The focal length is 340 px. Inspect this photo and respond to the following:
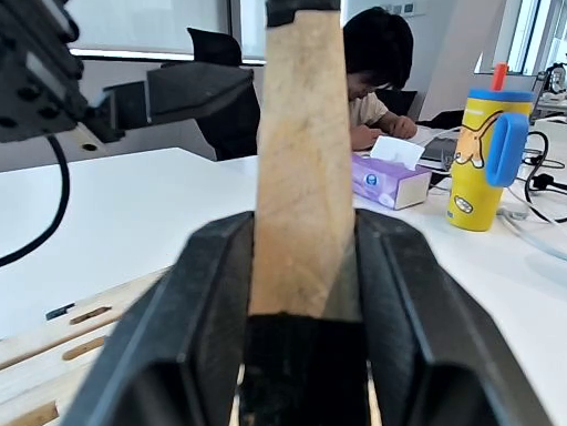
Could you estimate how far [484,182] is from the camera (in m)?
0.475

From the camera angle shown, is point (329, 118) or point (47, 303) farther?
point (47, 303)

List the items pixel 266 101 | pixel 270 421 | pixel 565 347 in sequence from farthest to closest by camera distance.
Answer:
pixel 565 347 > pixel 266 101 > pixel 270 421

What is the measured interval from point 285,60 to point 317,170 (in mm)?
39

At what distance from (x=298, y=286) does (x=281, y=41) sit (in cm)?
7.7

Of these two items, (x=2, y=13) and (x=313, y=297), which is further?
(x=2, y=13)

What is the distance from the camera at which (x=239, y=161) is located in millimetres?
844

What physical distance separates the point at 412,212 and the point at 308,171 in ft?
1.728

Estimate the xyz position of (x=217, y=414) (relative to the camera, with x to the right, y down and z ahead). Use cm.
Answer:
(-1.2, 3.8, 6.5)

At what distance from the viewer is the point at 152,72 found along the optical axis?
0.548 ft

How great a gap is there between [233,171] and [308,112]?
672 mm

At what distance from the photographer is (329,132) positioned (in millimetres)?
98

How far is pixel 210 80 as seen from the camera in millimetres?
158

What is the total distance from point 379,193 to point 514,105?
0.235 metres

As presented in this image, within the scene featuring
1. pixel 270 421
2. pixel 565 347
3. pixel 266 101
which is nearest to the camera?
pixel 270 421

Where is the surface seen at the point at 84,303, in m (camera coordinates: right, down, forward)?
(-0.176, 0.080, 0.305)

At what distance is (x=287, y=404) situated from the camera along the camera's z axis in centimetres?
8.0

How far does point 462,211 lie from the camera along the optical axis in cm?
50.9

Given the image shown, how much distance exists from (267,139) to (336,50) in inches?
1.46

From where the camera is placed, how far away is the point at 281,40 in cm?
10.8

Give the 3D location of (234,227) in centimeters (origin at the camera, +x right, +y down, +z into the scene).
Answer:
(-1.2, 0.4, 8.1)

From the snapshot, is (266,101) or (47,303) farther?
(47,303)

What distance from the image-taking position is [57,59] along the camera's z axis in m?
0.143
